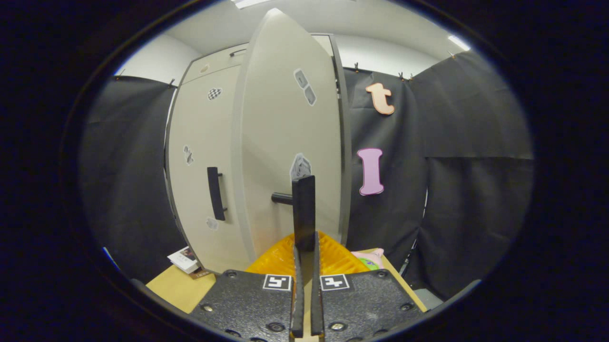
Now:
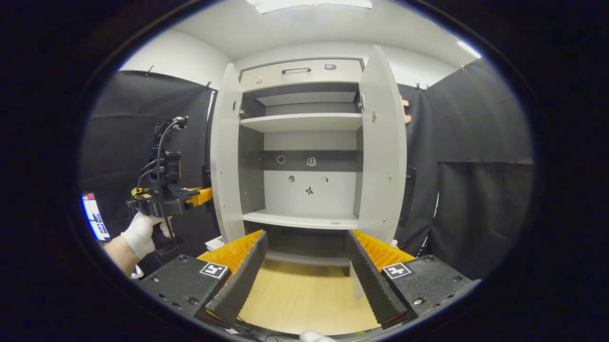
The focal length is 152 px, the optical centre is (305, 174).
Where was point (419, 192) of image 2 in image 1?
[405, 192]
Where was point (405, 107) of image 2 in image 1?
[387, 97]
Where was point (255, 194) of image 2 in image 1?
hidden
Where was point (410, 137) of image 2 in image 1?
[393, 129]
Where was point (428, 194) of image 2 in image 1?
[415, 193]
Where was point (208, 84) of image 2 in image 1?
[172, 82]
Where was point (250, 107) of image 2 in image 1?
hidden
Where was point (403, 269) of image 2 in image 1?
on the gripper
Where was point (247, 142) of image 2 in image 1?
hidden
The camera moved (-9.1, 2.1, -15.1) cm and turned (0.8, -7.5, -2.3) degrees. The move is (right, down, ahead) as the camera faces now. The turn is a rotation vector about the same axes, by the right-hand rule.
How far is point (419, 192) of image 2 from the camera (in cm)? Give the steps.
In image 1: (405, 192)
Lens distortion: too large to triangulate
Depth by eye ≈ 93.5 cm
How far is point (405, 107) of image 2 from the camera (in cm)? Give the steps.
In image 1: (387, 97)
Lens distortion: too large to triangulate
Depth by eye ≈ 91.1 cm
